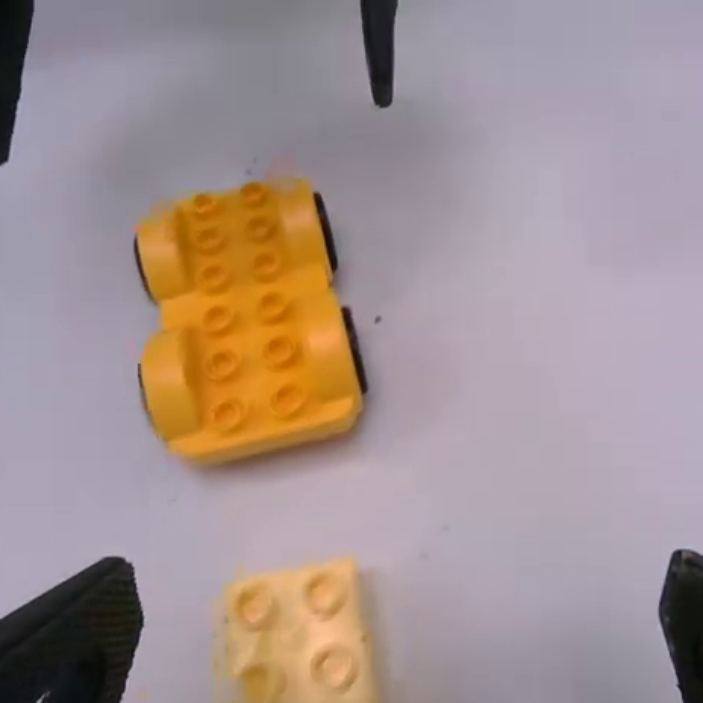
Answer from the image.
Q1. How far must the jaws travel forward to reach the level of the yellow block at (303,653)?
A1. That'd be 2 cm.

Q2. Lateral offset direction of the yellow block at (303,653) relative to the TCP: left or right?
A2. That's left.

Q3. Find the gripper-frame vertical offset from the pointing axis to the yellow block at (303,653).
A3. 4 cm down in the tool frame.

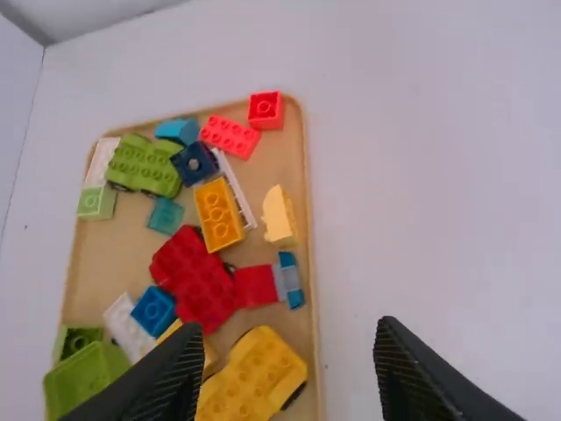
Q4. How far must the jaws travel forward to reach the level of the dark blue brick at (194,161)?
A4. That'd be 24 cm.

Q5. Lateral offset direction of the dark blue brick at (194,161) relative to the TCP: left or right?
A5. That's left.

